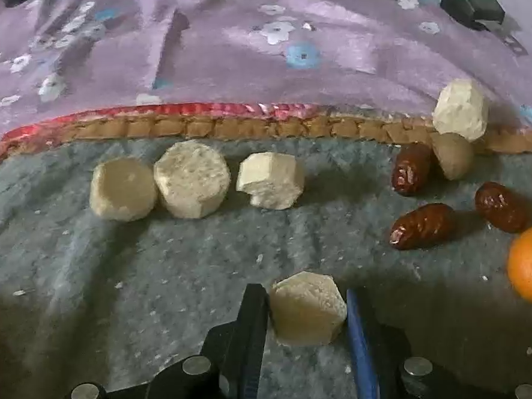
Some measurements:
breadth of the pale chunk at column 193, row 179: 1.2 inches
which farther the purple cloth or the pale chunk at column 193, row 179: The purple cloth
